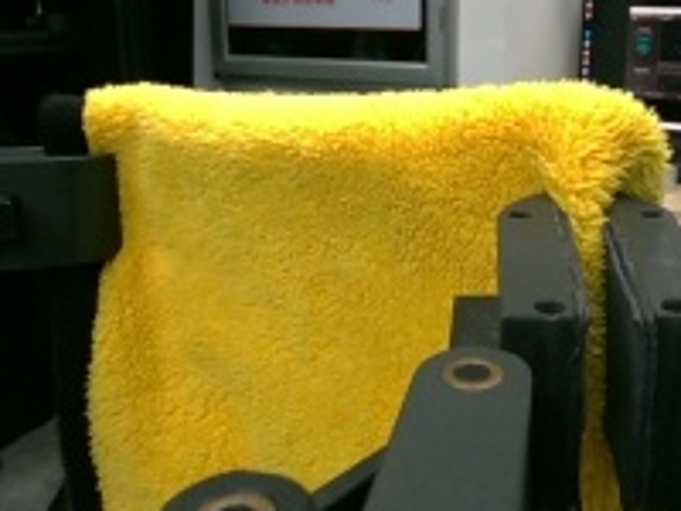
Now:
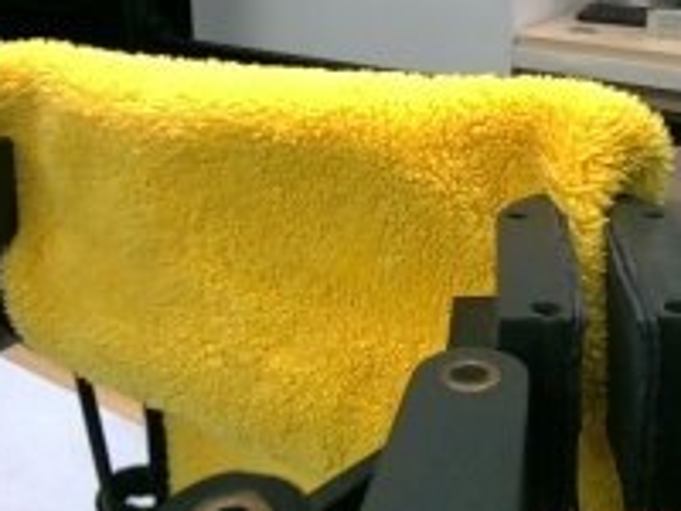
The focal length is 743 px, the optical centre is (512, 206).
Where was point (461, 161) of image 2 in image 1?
moved
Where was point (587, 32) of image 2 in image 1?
hidden
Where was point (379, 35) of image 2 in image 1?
hidden
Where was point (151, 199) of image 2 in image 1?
moved
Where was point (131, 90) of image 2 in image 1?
moved
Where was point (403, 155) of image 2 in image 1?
moved
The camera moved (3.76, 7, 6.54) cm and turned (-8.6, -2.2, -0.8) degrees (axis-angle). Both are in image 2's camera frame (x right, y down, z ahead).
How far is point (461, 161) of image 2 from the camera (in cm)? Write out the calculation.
Match in image 1: it moved, so can't triangulate
Depth by eye ≈ 10.1 cm
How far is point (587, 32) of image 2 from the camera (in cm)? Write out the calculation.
Match in image 1: hidden, so can't triangulate
Depth by eye ≈ 148.1 cm
